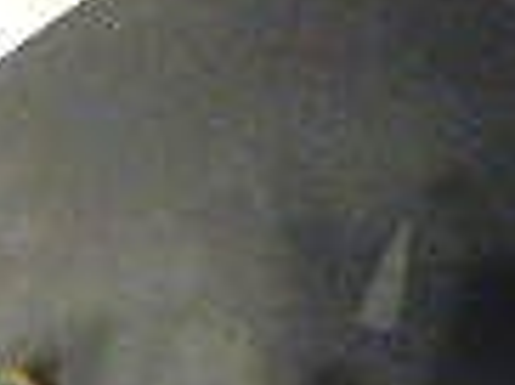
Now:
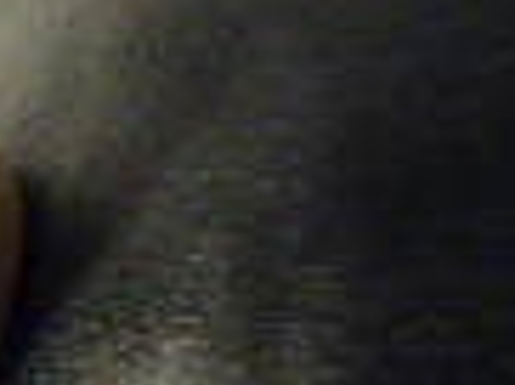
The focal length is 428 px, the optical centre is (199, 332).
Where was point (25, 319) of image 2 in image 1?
out of view
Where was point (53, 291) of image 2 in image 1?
out of view
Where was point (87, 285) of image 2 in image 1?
out of view
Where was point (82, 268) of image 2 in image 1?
out of view
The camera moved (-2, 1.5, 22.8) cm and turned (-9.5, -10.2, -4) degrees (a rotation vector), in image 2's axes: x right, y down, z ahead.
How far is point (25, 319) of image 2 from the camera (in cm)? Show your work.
Match in image 1: out of view, so can't triangulate
Depth by eye ≈ 7.4 cm
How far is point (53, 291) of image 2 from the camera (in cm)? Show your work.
Match in image 1: out of view, so can't triangulate
Depth by eye ≈ 7.0 cm
